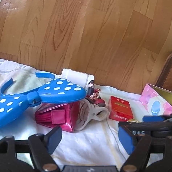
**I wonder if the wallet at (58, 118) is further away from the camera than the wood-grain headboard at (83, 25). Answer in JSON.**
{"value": false}

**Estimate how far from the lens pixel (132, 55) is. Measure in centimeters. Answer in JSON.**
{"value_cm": 49.2}

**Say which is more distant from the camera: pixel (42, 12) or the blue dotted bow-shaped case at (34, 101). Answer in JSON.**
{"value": "pixel (42, 12)"}

